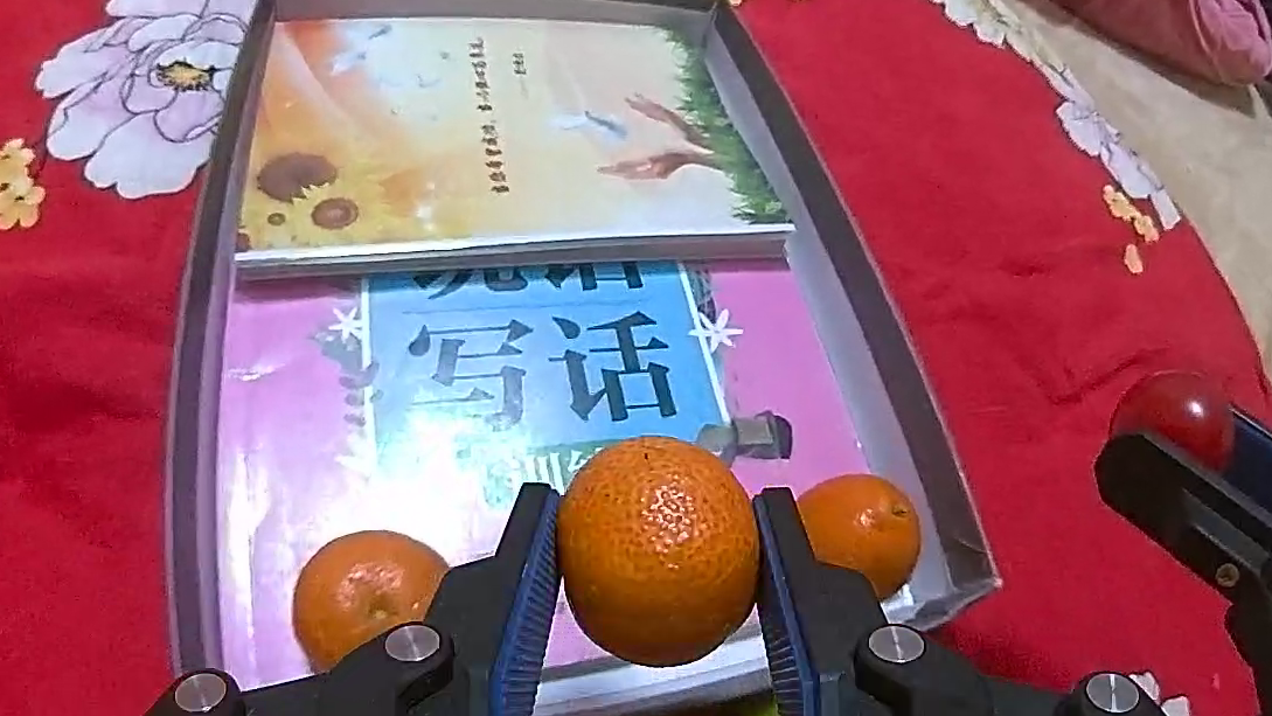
- Hey, which is nearer the camera, the orange at (654,530) or the sunflower-covered book at (408,140)?
- the orange
- How wide does the orange at (654,530) measure?
- 0.030 metres
